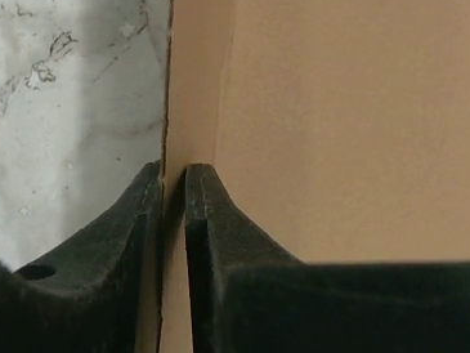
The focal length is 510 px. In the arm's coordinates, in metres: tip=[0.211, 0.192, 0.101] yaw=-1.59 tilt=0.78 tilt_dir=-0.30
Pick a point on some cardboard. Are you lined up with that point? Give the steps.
Cardboard: at (390, 22)
Spot straight below the gripper: (129, 124)
Offset right in the image ≈ 0.096 m
Offset up in the image ≈ 0.046 m
Image right, in the arm's axes = (cos(yaw), sin(yaw)) = (cos(-1.59), sin(-1.59)) = (-0.019, -1.000)
Image up, in the arm's axes = (-sin(yaw), cos(yaw)) = (1.000, -0.019)
Move = offset right × image right + offset up × image up = 0.096 × (-0.019, -1.000) + 0.046 × (1.000, -0.019) = (0.044, -0.097) m
Goal = tip + move = (0.211, 0.192) + (0.044, -0.097) = (0.255, 0.095) m
Length of the move = √(0.044² + (-0.097)²) = 0.107 m
Lined up (within 0.02 m)? 0.107 ≥ 0.02, so no
